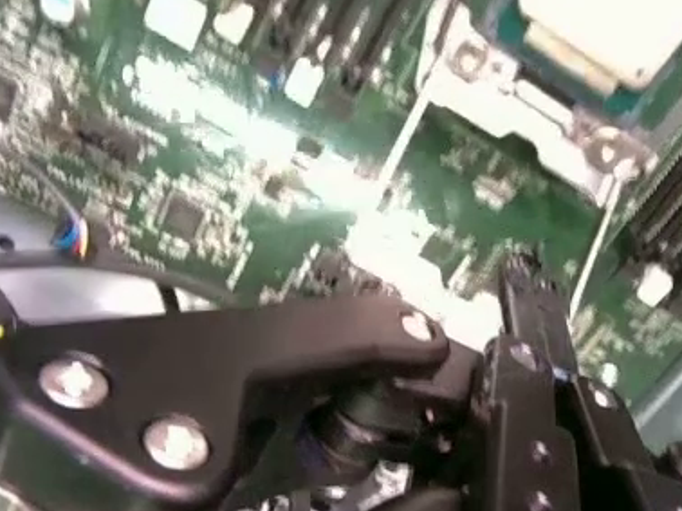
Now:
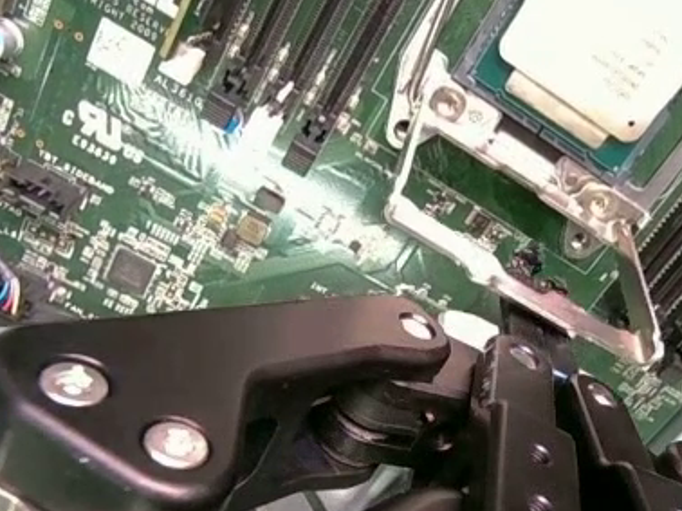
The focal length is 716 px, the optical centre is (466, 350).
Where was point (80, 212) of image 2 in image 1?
[138, 161]
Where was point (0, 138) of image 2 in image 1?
[67, 93]
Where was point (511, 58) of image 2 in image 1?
[529, 12]
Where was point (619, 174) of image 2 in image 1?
[630, 118]
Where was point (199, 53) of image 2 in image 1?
[249, 10]
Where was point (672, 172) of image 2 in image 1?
[679, 117]
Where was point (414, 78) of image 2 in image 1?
[441, 32]
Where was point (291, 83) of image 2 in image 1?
[330, 39]
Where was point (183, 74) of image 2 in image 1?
[233, 32]
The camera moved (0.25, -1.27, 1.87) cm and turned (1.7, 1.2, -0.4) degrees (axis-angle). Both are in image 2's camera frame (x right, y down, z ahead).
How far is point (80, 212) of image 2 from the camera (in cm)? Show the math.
Same point in image 1: (138, 161)
Lens distortion: small
Without the rotation = (138, 161) rotated by (-1.7, -1.2, 0.4) degrees = (123, 179)
Disparity in x = 123 - 80 = 43 px
Pixels from centre = 123 - 466 = -343 px
Depth = (focal length × move right - pixels from centre × move ahead) / disparity = (716 × 0.25 - (-343) × 1.87) / 43 = (179 - (-641.41)) / 43 = 820.41 / 43 = 19.1 cm
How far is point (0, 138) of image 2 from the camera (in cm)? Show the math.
Same point in image 1: (67, 93)
Lens distortion: small
Without the rotation = (67, 93) rotated by (-1.7, -1.2, 0.4) degrees = (53, 111)
Disparity in x = 53 - 0 = 53 px
Pixels from centre = 53 - 466 = -413 px
Depth = (focal length × move right - pixels from centre × move ahead) / disparity = (716 × 0.25 - (-413) × 1.87) / 53 = (179 - (-772.31)) / 53 = 951.31 / 53 = 17.9 cm
